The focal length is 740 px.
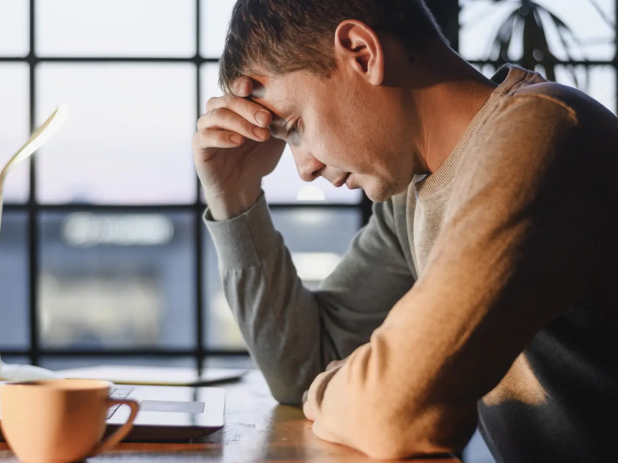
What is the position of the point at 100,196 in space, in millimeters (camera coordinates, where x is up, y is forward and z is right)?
(104, 2170, -622)

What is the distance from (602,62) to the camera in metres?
2.29

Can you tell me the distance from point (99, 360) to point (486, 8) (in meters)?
1.53

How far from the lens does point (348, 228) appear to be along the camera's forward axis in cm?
225

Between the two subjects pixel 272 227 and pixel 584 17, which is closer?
pixel 272 227

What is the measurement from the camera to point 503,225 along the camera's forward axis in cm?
78

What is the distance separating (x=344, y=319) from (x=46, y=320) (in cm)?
113

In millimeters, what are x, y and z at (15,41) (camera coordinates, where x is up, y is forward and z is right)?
(563, 2147, -870)

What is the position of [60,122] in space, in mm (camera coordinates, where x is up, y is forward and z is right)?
(211, 1405, -482)

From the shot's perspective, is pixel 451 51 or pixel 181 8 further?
pixel 181 8

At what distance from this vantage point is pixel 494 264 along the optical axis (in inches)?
29.9

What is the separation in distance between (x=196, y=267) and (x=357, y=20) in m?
1.28

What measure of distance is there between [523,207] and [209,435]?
46 centimetres

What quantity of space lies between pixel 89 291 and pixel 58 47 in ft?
2.40

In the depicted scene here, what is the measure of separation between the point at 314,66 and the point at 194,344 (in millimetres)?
1330

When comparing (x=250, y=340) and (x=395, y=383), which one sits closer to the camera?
(x=395, y=383)

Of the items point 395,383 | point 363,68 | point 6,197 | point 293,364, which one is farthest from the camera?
point 6,197

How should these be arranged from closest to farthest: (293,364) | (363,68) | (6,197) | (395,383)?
(395,383) → (363,68) → (293,364) → (6,197)

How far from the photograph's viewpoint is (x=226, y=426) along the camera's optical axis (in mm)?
989

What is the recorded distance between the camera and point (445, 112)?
114 cm

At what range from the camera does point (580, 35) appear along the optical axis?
2.28 m

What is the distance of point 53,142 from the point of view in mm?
2136

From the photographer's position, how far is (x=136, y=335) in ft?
7.31
